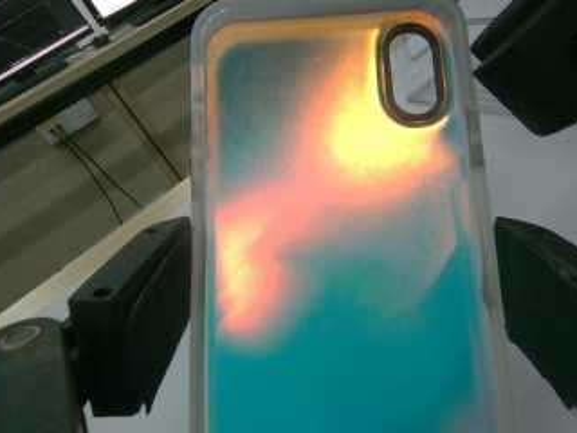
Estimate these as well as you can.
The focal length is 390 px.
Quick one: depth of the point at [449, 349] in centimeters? 8.3 centimeters.
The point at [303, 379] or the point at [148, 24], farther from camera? The point at [148, 24].
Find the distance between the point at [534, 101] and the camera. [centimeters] 8.7 centimeters.
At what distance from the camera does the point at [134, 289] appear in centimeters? 7.2 centimeters.
